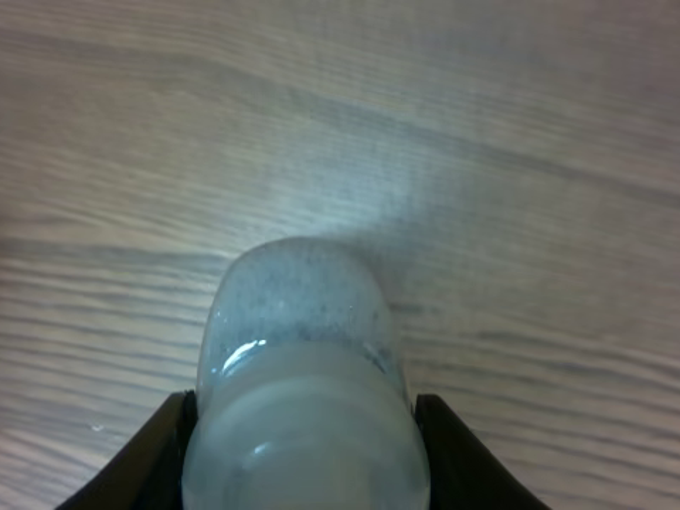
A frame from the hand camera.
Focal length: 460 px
- Depth to point (x=526, y=153), please. (Unit: meters) Answer in JSON.
- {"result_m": 0.238}
- Give the depth of point (x=70, y=217) relative to the camera. (Unit: meters) Answer in JSON.
- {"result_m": 0.239}
- dist point (x=156, y=344) to point (x=526, y=153)? (Unit: meters) Answer in JSON.
- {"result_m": 0.215}
- how much deeper in the frame is point (x=19, y=197) than point (x=241, y=400)
(Unit: meters) Answer in JSON.
- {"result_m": 0.167}
- From this vantage point, how far off is point (x=64, y=488)? (Unit: meters) Answer in JSON.
- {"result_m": 0.237}
- If I'm looking through this camera, how far away is point (x=156, y=344)? (Unit: meters) Answer in JSON.
- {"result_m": 0.238}
- How far would I have to move to get from point (x=70, y=217) to point (x=367, y=67) in a straight line? (Unit: meters) Answer in JSON.
- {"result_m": 0.178}
